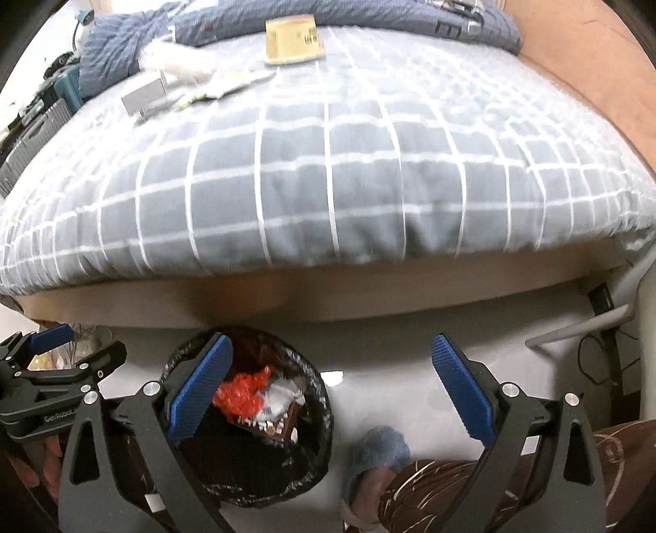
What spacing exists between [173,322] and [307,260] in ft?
0.96

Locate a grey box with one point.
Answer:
(146, 96)

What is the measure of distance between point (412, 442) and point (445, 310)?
13.79 inches

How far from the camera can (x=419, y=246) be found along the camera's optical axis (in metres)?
0.17

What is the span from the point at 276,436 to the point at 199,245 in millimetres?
417

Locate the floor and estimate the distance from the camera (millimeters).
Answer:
(390, 393), 523 millimeters

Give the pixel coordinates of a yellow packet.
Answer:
(293, 39)

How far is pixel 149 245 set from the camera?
0.15 m

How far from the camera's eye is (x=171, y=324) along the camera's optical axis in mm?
341

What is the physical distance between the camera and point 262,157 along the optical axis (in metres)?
0.15

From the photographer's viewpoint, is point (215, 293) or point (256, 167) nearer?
point (256, 167)

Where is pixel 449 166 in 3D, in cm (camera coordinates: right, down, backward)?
(8.0, -7.0, -15.3)

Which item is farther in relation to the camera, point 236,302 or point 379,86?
point 236,302

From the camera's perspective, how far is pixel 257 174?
0.15 meters

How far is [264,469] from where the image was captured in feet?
0.97

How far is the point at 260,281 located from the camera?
0.781ft

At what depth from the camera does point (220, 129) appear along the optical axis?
154 millimetres

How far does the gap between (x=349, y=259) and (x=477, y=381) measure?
120 mm

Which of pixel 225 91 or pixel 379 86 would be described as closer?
pixel 225 91

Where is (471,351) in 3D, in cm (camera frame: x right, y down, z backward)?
(35.8, 21.9, -56.6)
